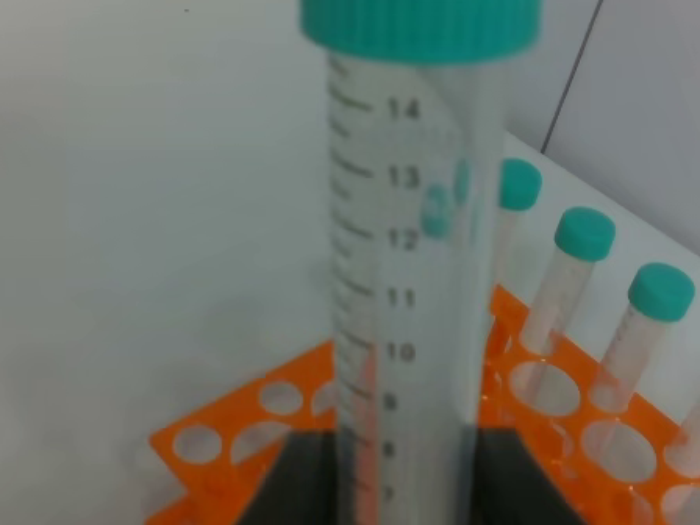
### Checking: how far is the spot at pixel (61,55) from my camera right now? Answer in inches. Digits only.
22.9

### For this photo, is the spot at pixel (310,308) or the spot at pixel (22,78) closer to the camera?
spot at pixel (310,308)

### Checking: how far is the spot at pixel (661,316) from my camera right now? Answer in inches. Digits only.
12.9

### Compare the depth of the spot at pixel (142,46) and the spot at pixel (14,227); which is closer to the camera?
spot at pixel (14,227)

### What depth would a depth sensor at the camera report for the spot at pixel (94,397)? Answer in inches. Digits only.
15.8

### Measure how far the spot at pixel (661,316) and the spot at pixel (94,397) are from each other. Answer in inches. Digits only.
9.0

